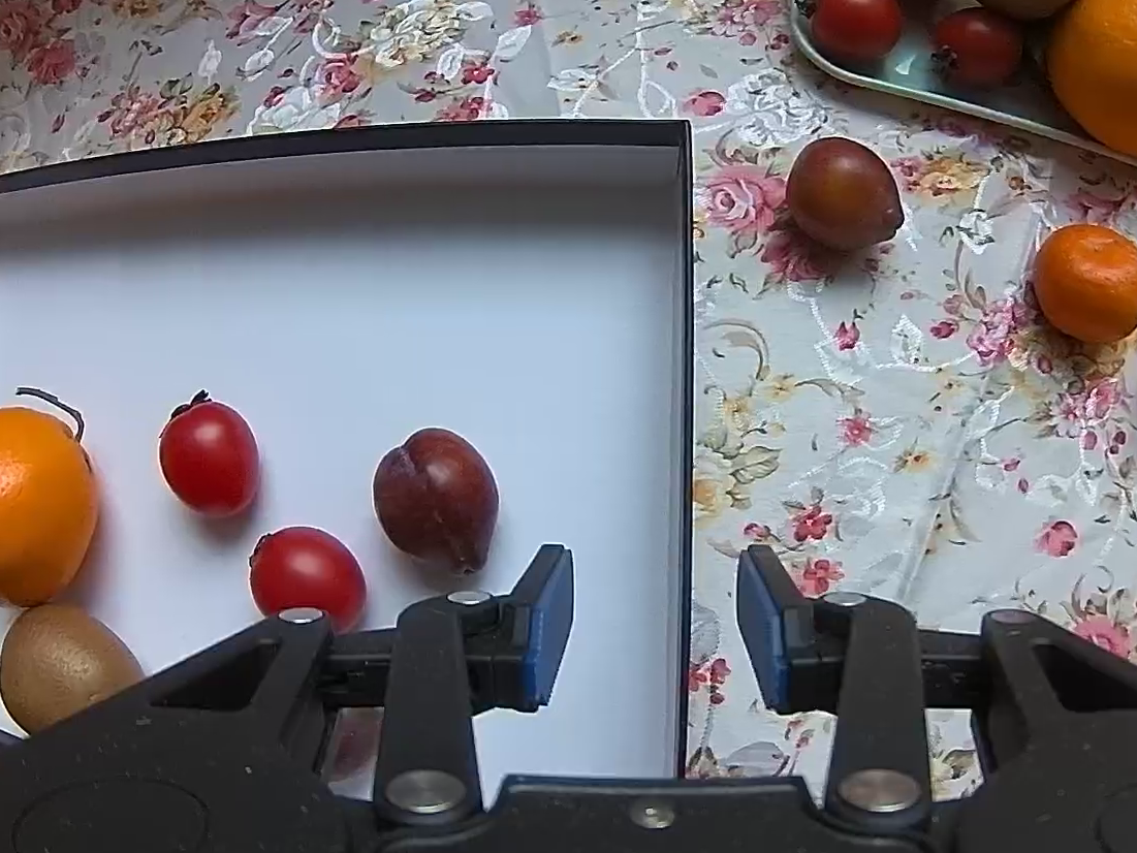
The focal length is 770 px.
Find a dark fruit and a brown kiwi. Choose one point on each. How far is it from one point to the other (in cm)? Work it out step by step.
Dark fruit: pixel (433, 486), depth ≈ 20.0 cm
Brown kiwi: pixel (60, 659), depth ≈ 17.6 cm
Gap across the image ≈ 14.0 cm
Depth gap = 20.0 - 17.6 = 2.4 cm
Straight-line distance = sqrt(gap across the image^2 + depth gap^2) = sqrt(14.0^2 + 2.4^2) = 14.2 cm
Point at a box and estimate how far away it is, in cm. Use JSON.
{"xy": [496, 281], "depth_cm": 24.2}
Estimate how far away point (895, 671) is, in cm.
8.1
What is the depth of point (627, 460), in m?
0.230
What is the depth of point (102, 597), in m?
0.216
